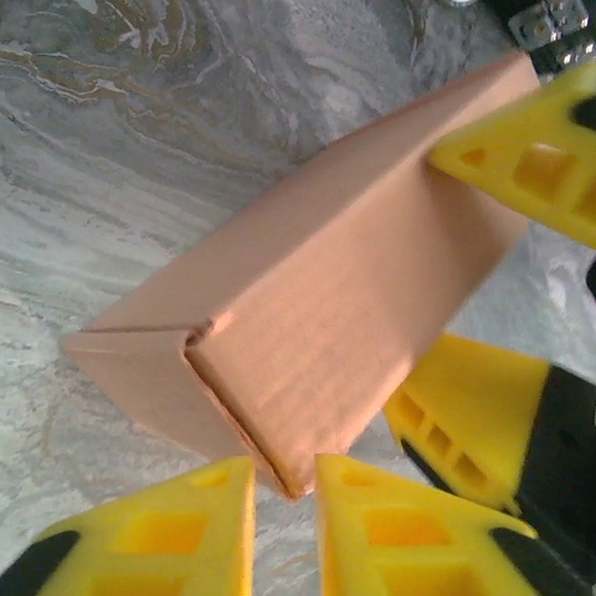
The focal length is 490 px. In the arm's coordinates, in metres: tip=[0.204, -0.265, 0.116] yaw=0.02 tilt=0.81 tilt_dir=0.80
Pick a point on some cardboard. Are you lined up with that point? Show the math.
Cardboard: pixel (265, 347)
Spot straight below the gripper: (277, 480)
Error right in the picture ≈ -0.002 m
Error up in the picture ≈ 0.026 m
Picture right, in the arm's axes = (cos(yaw), sin(yaw)) = (cos(0.02), sin(0.02)) = (1.000, 0.020)
Picture up, in the arm's axes = (-sin(yaw), cos(yaw)) = (-0.020, 1.000)
Move = error right × picture right + error up × picture up = -0.002 × (1.000, 0.020) + 0.026 × (-0.020, 1.000) = (-0.003, 0.026) m
Goal = tip + move = (0.204, -0.265) + (-0.003, 0.026) = (0.201, -0.239) m
Length of the move = √((-0.003)² + 0.026²) = 0.026 m
Lined up (within 0.02 m)? 0.026 ≥ 0.02, so no
